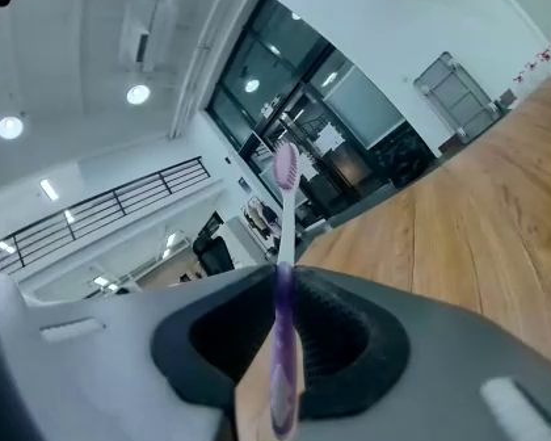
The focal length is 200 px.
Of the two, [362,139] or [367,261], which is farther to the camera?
[362,139]

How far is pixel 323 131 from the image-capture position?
307.2cm

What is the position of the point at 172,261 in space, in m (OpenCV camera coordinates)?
(-3.519, 1.519, 6.626)

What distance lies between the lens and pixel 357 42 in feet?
5.86

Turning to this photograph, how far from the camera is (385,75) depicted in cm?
185.4

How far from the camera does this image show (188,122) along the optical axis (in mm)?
4660

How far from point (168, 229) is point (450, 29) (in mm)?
6327

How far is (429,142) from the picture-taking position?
6.484ft

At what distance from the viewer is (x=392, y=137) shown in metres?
2.44

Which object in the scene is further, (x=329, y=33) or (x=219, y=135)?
(x=219, y=135)

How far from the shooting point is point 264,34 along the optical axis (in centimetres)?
265.9

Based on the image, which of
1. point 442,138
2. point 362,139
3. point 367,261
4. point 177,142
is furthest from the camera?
point 177,142

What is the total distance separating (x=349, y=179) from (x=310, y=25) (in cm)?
258.8

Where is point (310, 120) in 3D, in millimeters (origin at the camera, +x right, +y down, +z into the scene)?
(599, -1725, 3094)

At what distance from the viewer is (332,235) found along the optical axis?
0.72 meters

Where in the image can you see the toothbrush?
[282,299]

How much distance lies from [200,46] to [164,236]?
180.66 inches

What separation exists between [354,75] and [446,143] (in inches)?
64.30
